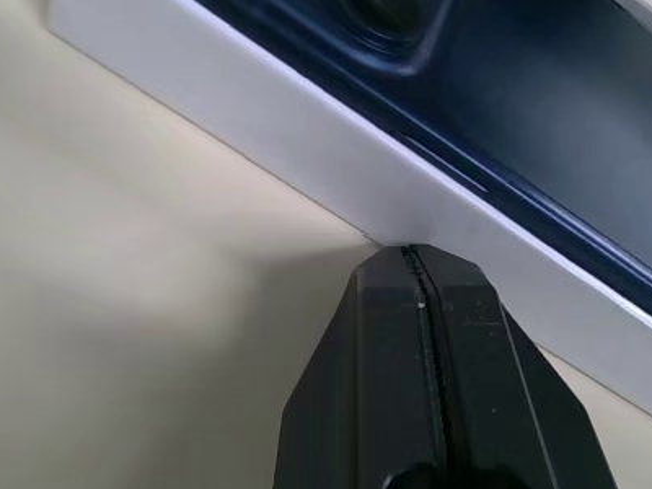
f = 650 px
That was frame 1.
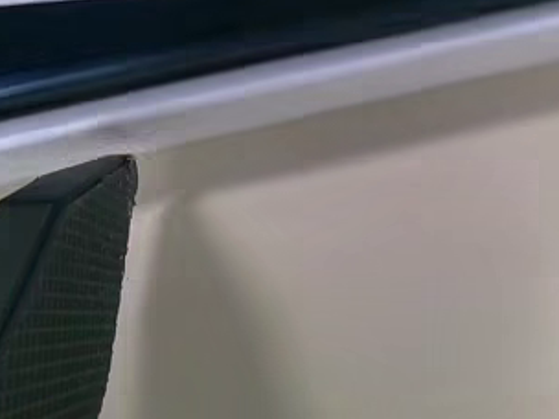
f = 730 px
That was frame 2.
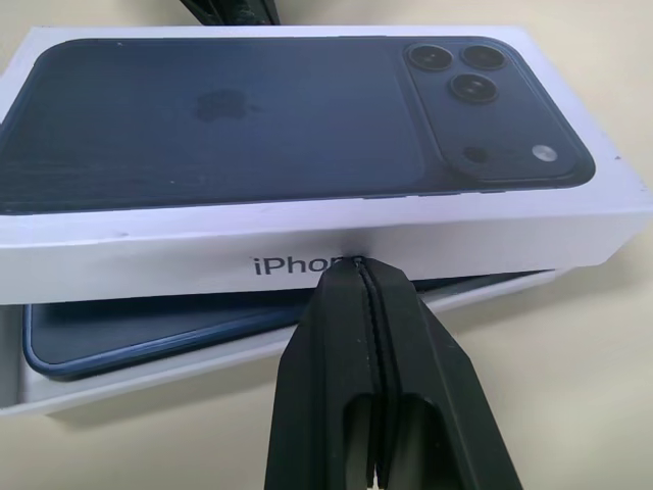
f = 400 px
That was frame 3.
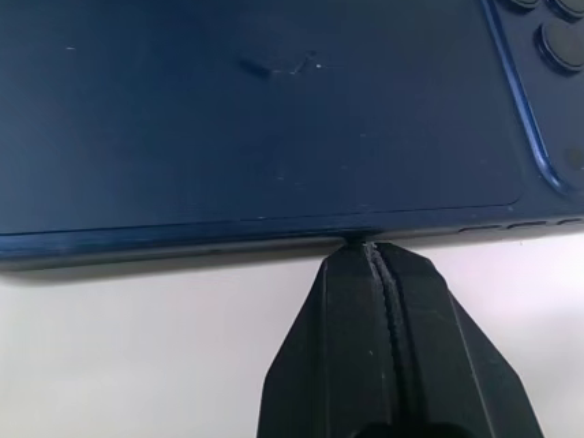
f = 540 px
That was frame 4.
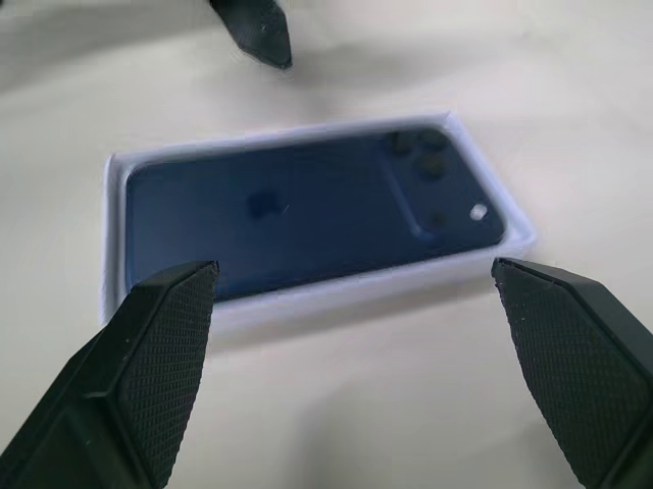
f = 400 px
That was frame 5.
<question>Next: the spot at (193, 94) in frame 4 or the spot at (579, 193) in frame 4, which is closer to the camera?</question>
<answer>The spot at (193, 94) in frame 4</answer>
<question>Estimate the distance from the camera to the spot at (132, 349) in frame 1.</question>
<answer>8 centimetres</answer>
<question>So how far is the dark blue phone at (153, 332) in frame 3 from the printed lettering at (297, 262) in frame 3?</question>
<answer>5 centimetres</answer>
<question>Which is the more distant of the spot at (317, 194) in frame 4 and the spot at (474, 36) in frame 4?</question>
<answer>The spot at (474, 36) in frame 4</answer>
